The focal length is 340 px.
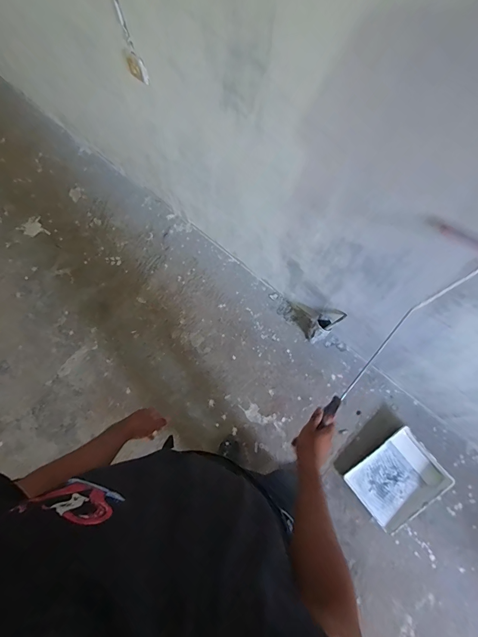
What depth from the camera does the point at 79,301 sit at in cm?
168.9

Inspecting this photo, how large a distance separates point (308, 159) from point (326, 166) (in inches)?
2.15

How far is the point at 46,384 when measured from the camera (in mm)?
1562

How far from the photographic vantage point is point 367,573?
134.6 cm

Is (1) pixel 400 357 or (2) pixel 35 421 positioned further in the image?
(2) pixel 35 421

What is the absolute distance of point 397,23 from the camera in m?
0.56

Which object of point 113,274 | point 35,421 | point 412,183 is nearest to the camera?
point 412,183

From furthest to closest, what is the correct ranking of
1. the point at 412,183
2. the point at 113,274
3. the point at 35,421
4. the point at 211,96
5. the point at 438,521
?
the point at 113,274, the point at 35,421, the point at 438,521, the point at 211,96, the point at 412,183

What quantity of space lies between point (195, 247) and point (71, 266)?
63.8cm

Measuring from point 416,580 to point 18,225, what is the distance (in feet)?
8.04

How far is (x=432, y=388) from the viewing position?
1344 mm

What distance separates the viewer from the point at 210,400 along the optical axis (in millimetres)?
1533

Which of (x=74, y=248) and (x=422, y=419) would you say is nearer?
(x=422, y=419)

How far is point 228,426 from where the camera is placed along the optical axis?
4.922 feet

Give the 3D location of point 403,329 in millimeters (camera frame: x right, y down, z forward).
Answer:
(557, 39, 1158)

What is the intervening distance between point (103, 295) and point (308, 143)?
1221 mm

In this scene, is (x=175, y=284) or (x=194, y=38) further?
(x=175, y=284)

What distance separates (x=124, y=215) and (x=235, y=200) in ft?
2.63

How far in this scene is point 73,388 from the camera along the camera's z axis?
156.6 centimetres

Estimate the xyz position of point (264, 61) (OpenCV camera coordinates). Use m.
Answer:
(0.054, -0.551, 0.731)

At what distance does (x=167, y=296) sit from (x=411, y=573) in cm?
154.9

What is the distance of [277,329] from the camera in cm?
162.8

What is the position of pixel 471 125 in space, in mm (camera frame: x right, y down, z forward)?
(387, -322, 568)
